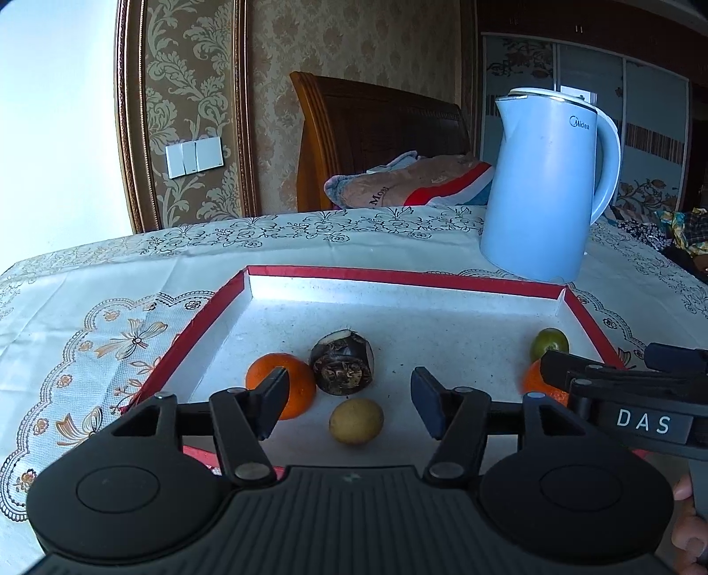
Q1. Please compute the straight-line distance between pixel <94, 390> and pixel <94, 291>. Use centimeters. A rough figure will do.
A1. About 20 cm.

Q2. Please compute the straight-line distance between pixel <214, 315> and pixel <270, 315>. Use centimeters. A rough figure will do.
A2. About 5 cm.

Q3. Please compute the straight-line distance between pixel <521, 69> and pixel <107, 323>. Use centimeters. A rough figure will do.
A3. About 389 cm.

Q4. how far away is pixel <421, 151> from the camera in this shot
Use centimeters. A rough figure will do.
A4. About 172 cm.

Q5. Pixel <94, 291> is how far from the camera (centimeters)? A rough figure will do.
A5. About 33 cm.

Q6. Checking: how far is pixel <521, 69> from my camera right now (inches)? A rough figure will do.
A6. About 100 in.

